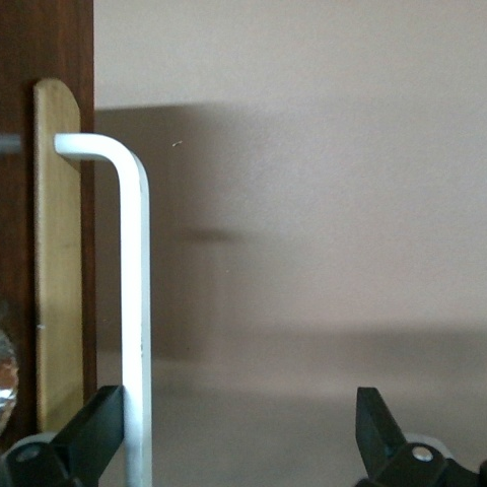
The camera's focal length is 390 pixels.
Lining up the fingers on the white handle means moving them 2.4 inches to the left and 4.0 inches up.
